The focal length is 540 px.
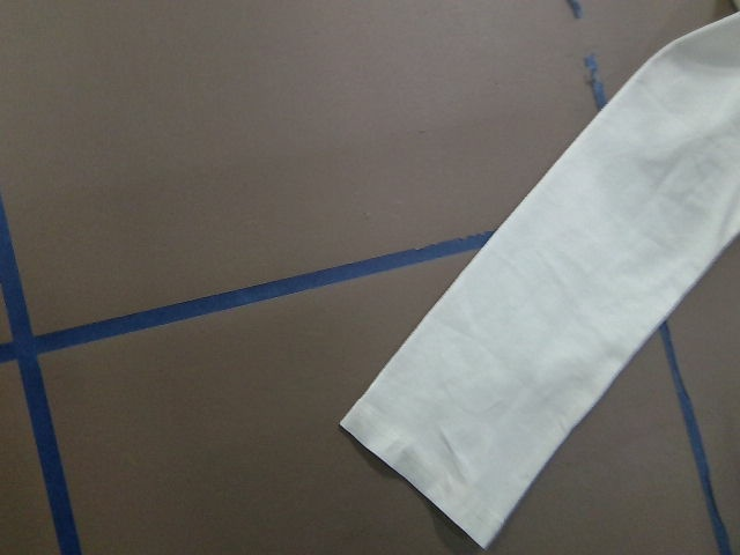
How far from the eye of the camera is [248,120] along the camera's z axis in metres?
0.330

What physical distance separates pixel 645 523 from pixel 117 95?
43.6 centimetres

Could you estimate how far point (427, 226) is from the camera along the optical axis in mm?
351

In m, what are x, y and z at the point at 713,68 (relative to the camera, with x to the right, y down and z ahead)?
(0.269, -0.166, 0.419)

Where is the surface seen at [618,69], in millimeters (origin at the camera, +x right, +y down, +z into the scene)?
(183, -156, 398)

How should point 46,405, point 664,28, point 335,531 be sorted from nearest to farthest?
point 46,405
point 335,531
point 664,28

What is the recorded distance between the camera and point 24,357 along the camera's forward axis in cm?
29.0

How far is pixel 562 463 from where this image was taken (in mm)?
355

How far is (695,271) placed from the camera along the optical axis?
39.6 cm

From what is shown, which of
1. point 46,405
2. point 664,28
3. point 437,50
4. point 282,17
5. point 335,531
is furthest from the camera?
point 664,28

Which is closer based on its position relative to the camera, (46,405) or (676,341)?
(46,405)

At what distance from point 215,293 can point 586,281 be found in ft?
0.811

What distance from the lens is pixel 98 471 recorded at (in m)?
0.293

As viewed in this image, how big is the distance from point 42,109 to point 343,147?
0.174 meters

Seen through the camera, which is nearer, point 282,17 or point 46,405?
point 46,405

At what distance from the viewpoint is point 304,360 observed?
1.064 ft

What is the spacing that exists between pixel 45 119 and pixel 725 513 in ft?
1.685

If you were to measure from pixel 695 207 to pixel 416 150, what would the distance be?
0.731ft

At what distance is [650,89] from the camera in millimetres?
404

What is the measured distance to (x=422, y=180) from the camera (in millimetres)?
353

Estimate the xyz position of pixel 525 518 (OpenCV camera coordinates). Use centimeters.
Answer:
(9.9, 15.3, 34.5)

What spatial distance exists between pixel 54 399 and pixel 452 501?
9.34 inches

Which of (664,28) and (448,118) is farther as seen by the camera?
(664,28)
